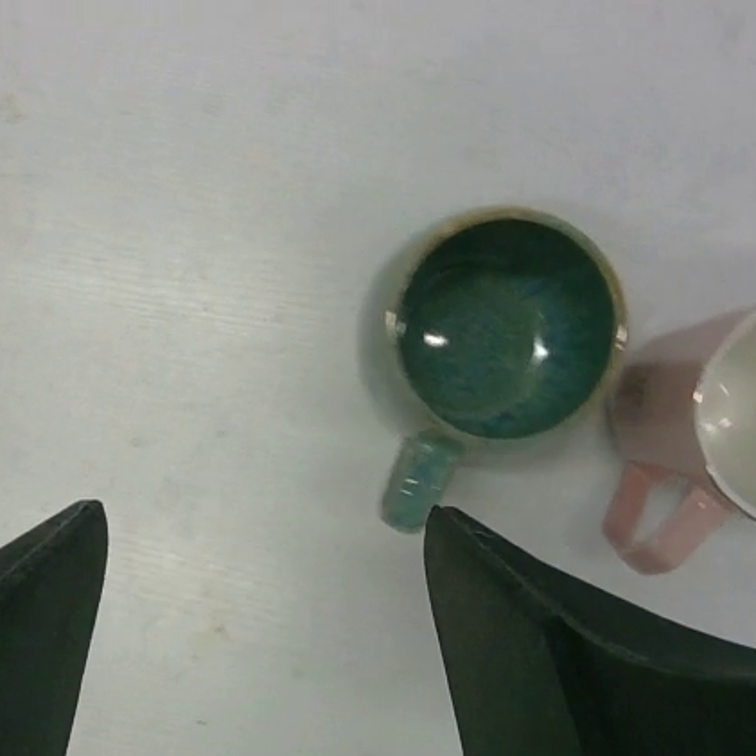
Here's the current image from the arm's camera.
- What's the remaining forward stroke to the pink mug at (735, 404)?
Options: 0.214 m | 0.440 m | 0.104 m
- 0.104 m
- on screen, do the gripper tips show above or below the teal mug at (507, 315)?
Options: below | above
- below
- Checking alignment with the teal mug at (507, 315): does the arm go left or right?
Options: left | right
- right
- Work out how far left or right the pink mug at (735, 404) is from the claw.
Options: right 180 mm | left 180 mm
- right 180 mm
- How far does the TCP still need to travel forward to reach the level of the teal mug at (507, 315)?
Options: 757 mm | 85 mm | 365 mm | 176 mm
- 176 mm
